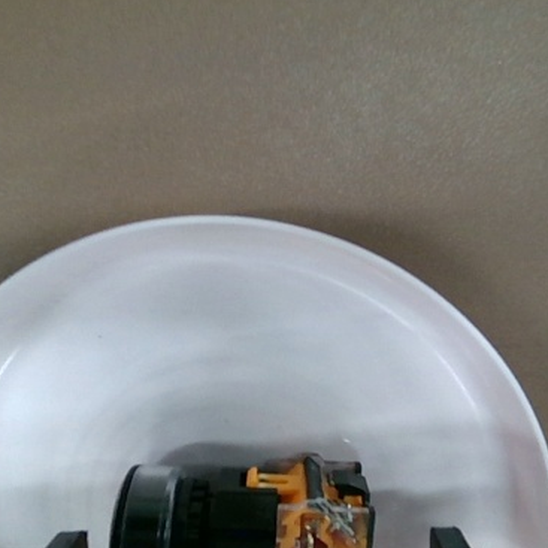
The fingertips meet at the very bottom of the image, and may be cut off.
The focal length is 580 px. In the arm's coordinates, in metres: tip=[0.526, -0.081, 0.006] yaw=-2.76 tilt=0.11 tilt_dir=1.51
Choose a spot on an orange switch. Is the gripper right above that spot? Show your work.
Orange switch: at (251, 544)
Going straight down, the gripper lands at: (259, 539)
Gap right in the image ~ -0.001 m
Gap up in the image ~ 0.007 m
Image right, in the arm's axes = (cos(yaw), sin(yaw)) = (cos(-2.76), sin(-2.76)) = (-0.928, -0.372)
Image up, in the arm's axes = (-sin(yaw), cos(yaw)) = (0.372, -0.928)
Move = gap right * image right + gap up * image up = -0.001 * (-0.928, -0.372) + 0.007 * (0.372, -0.928) = (0.004, -0.006) m
New position = tip + move = (0.526, -0.081) + (0.004, -0.006) = (0.530, -0.087) m
Distance to move = sqrt(0.004**2 + (-0.006)**2) = 0.007 m
Lined up (within 0.02 m)? 0.007 < 0.02, so yes
